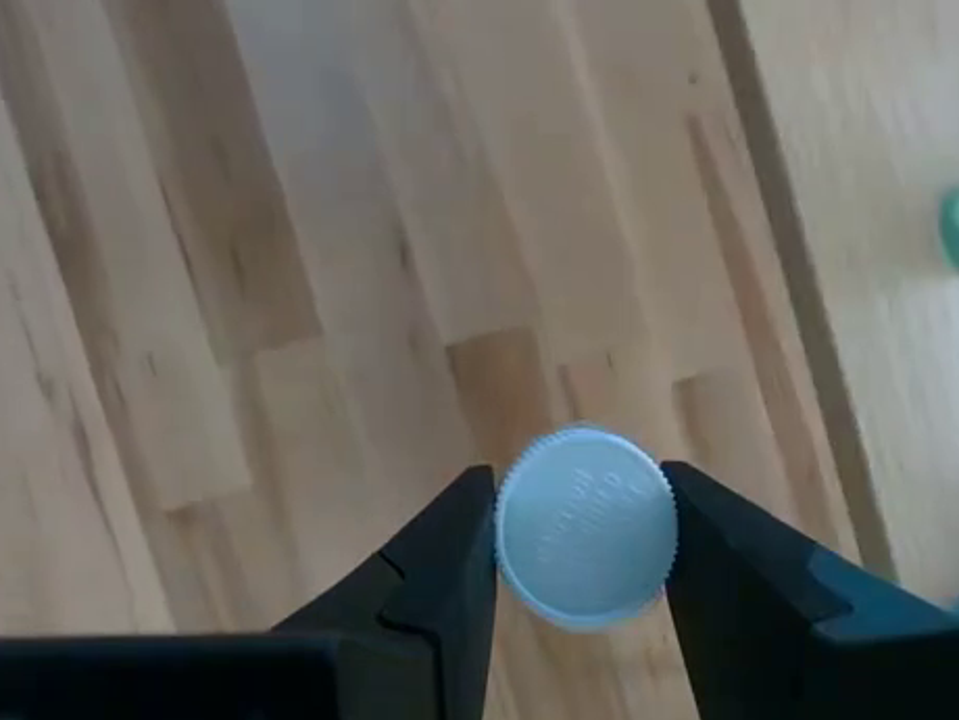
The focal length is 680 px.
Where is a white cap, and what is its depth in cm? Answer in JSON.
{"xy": [584, 508], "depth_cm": 9.3}
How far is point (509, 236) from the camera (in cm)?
28.9
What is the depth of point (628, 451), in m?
0.10
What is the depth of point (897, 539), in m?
0.32
